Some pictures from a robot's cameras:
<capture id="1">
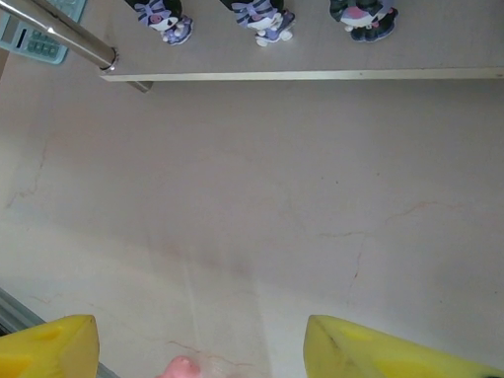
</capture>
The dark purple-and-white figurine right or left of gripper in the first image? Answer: Left.
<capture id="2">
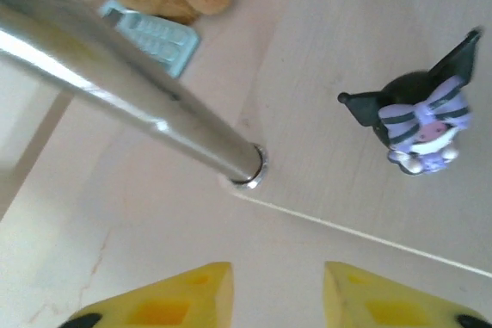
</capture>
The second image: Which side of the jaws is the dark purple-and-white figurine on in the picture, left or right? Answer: Right.
